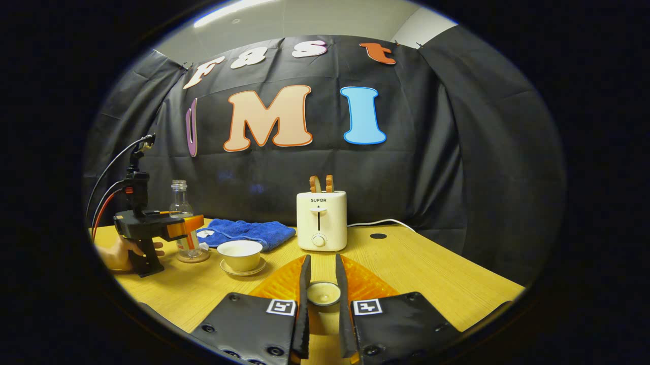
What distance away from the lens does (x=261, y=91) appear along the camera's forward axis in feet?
1.864

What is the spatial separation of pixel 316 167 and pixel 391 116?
15.60 inches

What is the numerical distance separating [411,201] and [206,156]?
920 mm

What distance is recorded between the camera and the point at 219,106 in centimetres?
56.4

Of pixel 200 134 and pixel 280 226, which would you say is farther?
pixel 200 134

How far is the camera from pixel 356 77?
0.574 meters

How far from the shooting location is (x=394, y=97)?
56.9 cm

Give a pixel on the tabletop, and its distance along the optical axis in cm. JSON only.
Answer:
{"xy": [406, 268], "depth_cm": 26.0}

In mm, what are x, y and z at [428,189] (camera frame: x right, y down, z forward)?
(414, 15, 561)

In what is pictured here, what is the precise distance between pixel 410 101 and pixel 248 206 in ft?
2.909

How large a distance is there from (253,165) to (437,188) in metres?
0.756

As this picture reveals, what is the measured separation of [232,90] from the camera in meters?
0.563

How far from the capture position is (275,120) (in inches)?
22.69

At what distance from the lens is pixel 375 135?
577mm

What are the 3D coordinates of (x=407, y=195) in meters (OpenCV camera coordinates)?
(0.320, 0.042, 0.582)

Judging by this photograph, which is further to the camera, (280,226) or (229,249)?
(280,226)

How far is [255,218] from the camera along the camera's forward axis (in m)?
0.646

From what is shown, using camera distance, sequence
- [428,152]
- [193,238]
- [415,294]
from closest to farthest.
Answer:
1. [415,294]
2. [193,238]
3. [428,152]

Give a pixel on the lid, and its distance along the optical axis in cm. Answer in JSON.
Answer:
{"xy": [323, 293], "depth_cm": 9.9}

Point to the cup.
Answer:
[240, 253]
